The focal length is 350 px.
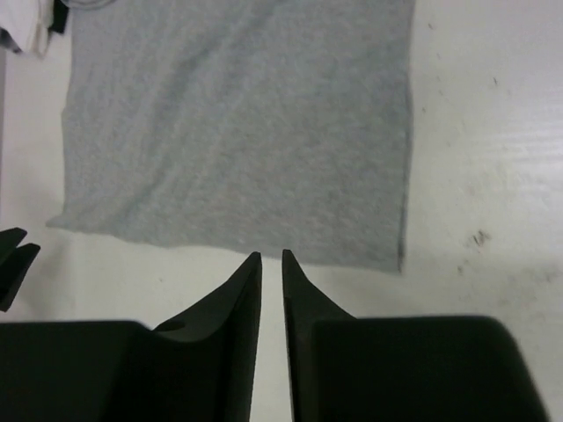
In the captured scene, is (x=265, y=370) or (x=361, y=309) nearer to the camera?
(x=361, y=309)

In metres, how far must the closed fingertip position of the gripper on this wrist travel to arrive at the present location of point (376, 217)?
0.08

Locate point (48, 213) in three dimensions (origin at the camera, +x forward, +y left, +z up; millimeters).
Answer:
(468, 321, 1)

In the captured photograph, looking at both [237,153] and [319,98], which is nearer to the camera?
[319,98]

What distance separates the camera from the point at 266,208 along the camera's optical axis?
0.25 metres

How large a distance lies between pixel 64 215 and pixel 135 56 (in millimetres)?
224

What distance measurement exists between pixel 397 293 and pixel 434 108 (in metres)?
0.10

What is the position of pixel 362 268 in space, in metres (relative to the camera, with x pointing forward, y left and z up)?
(0.209, -0.048, -0.033)

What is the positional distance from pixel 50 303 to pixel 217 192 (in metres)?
0.34

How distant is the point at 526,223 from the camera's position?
0.16 meters

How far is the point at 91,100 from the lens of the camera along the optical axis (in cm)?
40.9

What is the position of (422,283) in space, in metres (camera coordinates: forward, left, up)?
(0.189, -0.077, -0.038)

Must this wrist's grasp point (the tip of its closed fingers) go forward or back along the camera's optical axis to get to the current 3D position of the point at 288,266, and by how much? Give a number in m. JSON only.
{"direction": "back", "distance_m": 0.027}

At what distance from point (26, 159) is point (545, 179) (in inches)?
24.86

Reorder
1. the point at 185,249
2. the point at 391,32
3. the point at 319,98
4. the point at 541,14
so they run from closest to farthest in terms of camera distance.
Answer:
the point at 541,14
the point at 391,32
the point at 319,98
the point at 185,249

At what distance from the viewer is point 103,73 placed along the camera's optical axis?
39.5cm

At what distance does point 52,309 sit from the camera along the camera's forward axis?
17.88 inches

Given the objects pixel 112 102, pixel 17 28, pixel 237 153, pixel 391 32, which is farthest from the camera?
pixel 17 28

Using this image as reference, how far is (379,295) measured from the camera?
203 mm

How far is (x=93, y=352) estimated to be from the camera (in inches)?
1.27

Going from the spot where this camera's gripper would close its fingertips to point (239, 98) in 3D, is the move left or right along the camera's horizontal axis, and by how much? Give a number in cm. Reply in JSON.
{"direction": "left", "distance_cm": 2.9}

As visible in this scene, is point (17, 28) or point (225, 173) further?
point (17, 28)

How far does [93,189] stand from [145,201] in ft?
0.35

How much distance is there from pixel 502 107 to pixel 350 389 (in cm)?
18.6

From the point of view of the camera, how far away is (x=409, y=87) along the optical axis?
0.20 m

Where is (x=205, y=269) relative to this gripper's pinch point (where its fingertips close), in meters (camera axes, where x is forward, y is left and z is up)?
(0.137, 0.059, -0.027)

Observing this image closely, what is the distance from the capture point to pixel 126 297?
0.35 m
